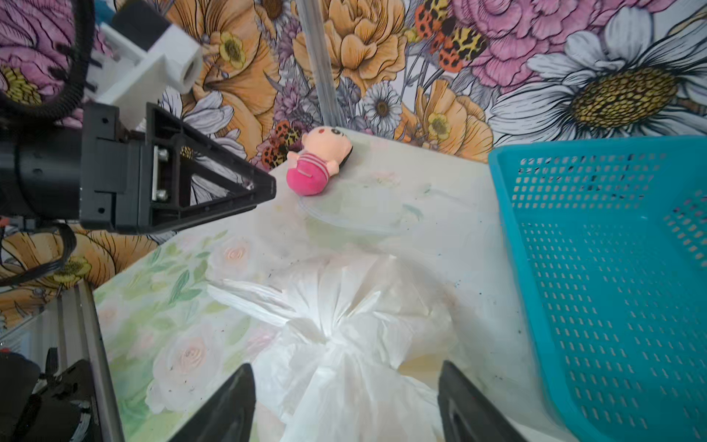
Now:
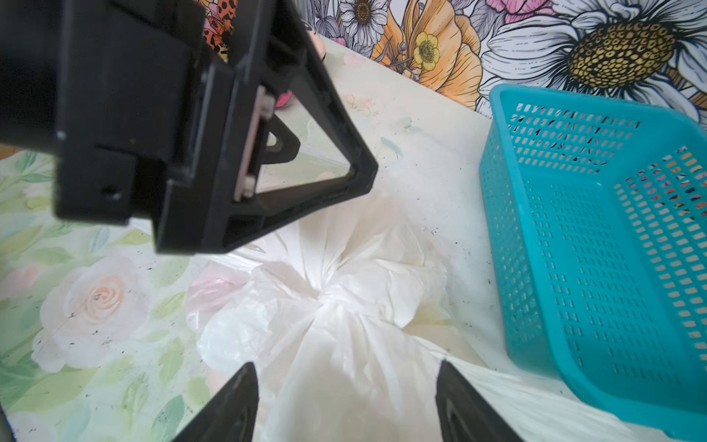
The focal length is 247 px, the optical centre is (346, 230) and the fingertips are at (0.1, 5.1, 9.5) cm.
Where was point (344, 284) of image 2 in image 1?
[344, 332]
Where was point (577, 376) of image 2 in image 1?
[585, 426]
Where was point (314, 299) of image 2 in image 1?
[322, 344]
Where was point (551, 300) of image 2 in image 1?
[548, 343]
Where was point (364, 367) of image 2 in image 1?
[355, 397]
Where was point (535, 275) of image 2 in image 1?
[532, 319]
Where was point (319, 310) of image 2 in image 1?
[326, 353]
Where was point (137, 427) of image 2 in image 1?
out of view
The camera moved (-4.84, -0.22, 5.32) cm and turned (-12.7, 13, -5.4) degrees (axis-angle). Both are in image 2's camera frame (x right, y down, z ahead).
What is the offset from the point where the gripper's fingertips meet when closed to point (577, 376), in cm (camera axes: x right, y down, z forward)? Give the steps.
Match in image 1: (585, 426)
Lens distortion: small
With the camera's turn undone = (585, 426) rotated by (12.7, -13, 5.4) degrees = (463, 342)
Shift in x = 463 − 577 = -114 px
Pixels from centre = 463 − 346 = 117 px
Depth = (focal length × move right − pixels from centre × move ahead) / shift = (247 × (-4.84) − 117 × 5.32) / (-114) = (-1195.48 − 622.44) / (-114) = -1817.92 / (-114) = 15.9 cm
Right of the camera ≈ 14.9 cm
Down from the camera ≈ 8.7 cm
Offset = (right, down, depth) − fingertips = (14.9, 8.7, 15.9) − (0.1, 5.1, 9.5) = (14.8, 3.6, 6.4) cm
Between the fingers? no
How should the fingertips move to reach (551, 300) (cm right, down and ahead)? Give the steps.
Match in image 1: (548, 343)
Lens distortion: small
With the camera's turn undone = (548, 343) rotated by (12.7, -13, 5.4) degrees = (451, 284)
Shift in x = 451 − 551 = -100 px
Pixels from centre = 451 − 346 = 105 px
Depth = (focal length × move right − pixels from centre × move ahead) / shift = (247 × (-4.84) − 105 × 5.32) / (-100) = (-1195.48 − 558.6) / (-100) = -1754.08 / (-100) = 17.5 cm
Right of the camera ≈ 14.5 cm
Down from the camera ≈ 4.6 cm
Offset = (right, down, depth) − fingertips = (14.5, 4.6, 17.5) − (0.1, 5.1, 9.5) = (14.4, -0.5, 8.0) cm
Between the fingers? no
